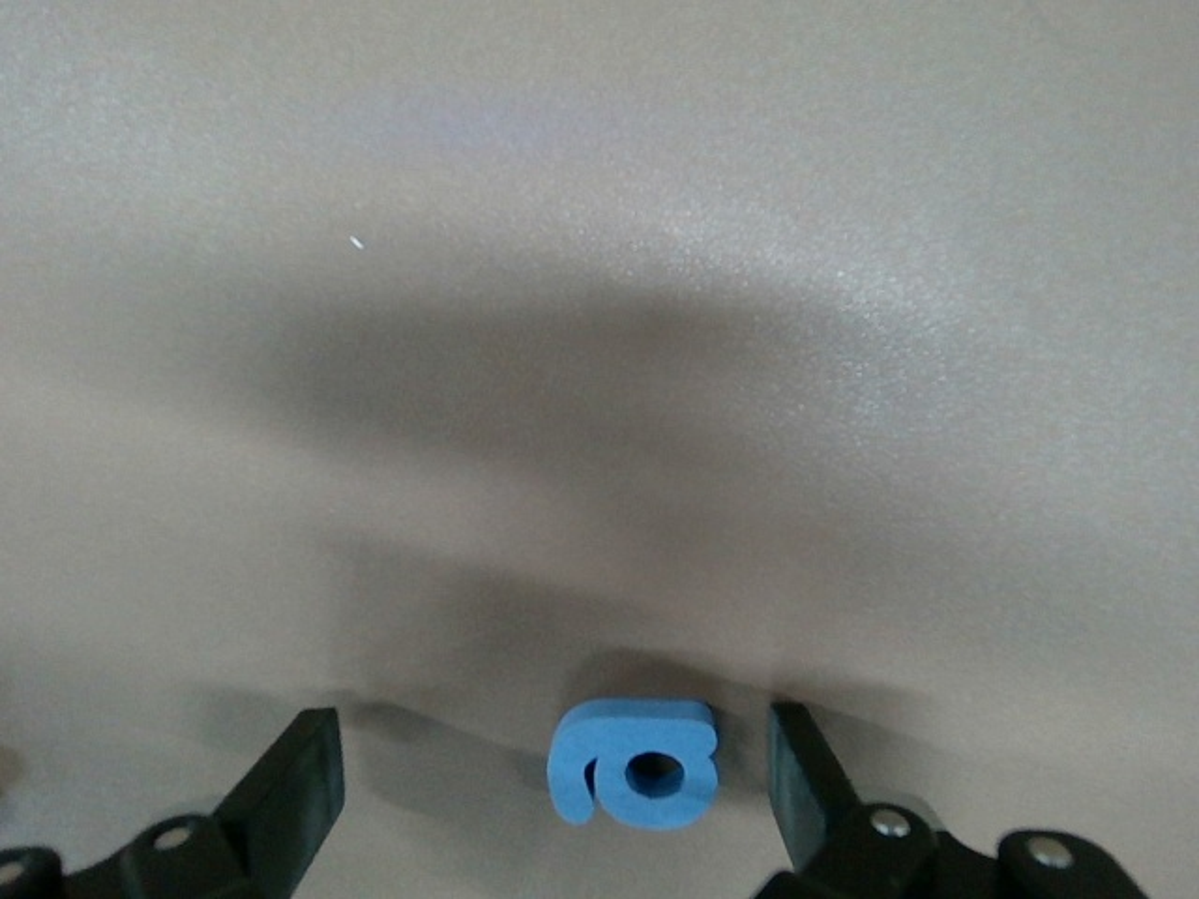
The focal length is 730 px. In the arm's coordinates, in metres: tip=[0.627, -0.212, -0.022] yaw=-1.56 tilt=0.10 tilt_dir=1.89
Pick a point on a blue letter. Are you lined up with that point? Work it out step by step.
Blue letter: pixel (634, 763)
Going straight down, the gripper lands at: (556, 716)
Offset right in the image ~ 0.018 m
Offset up in the image ~ -0.002 m
Image right, in the arm's axes = (cos(yaw), sin(yaw)) = (cos(-1.56), sin(-1.56)) = (0.011, -1.000)
Image up, in the arm's axes = (-sin(yaw), cos(yaw)) = (1.000, 0.011)
Move = offset right * image right + offset up * image up = 0.018 * (0.011, -1.000) + (-0.002) * (1.000, 0.011) = (-0.002, -0.018) m
Goal = tip + move = (0.627, -0.212) + (-0.002, -0.018) = (0.625, -0.230) m
Length of the move = sqrt((-0.002)**2 + (-0.018)**2) = 0.018 m
Lined up (within 0.02 m)? 0.018 < 0.02, so yes
